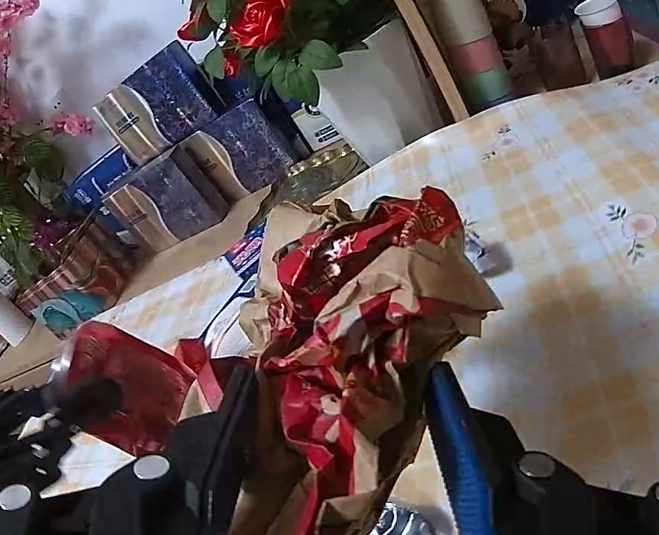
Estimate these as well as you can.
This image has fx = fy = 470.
depth reading for the point at <44, 165> - 1.047 m
nearer of the point at <495, 32> and the point at <268, 419> - the point at <268, 419>
Distance (the point at <62, 199>, the point at <577, 142>) - 1.091 m
